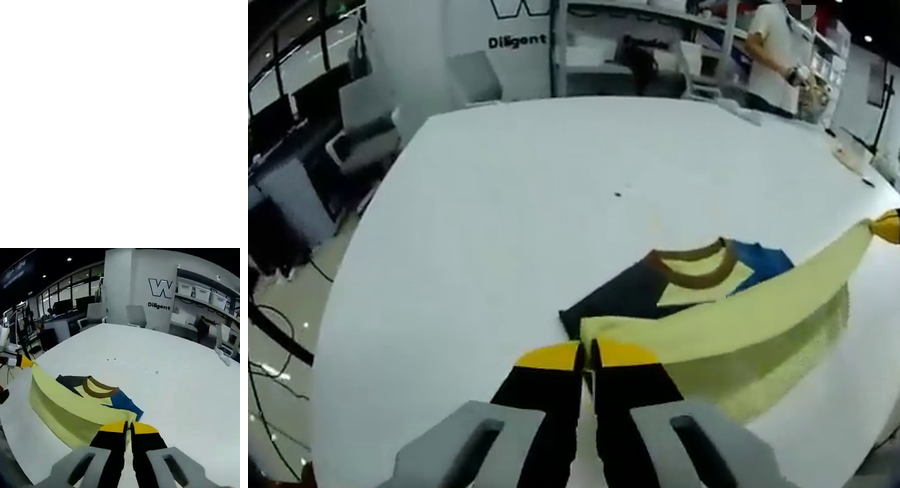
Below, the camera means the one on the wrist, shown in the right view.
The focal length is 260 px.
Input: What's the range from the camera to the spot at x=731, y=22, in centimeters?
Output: 131.5 cm
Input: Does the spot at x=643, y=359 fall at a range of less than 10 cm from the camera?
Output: Yep
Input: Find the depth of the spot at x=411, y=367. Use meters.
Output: 0.222 m
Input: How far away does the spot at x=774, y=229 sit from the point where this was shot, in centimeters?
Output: 36.4 cm
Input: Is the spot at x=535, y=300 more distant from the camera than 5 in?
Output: Yep
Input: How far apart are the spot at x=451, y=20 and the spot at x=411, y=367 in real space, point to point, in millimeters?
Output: 2562 mm
